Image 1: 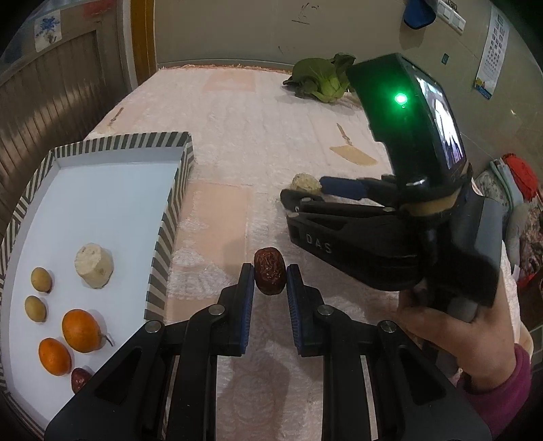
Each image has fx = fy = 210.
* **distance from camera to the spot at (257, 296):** 5.8 inches
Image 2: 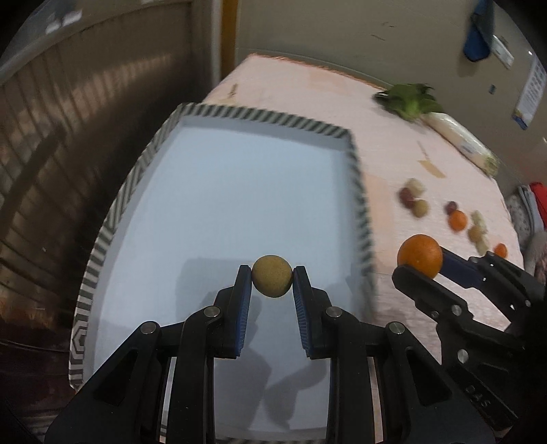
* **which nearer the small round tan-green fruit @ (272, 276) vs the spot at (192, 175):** the small round tan-green fruit @ (272, 276)
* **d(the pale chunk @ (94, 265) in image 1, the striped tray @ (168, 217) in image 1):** 2.9 inches
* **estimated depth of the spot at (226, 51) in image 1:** 19.4 inches
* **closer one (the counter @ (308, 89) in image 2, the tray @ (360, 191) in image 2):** the tray
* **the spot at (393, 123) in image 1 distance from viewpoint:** 2.6 inches
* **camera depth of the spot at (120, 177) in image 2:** 12.5 inches
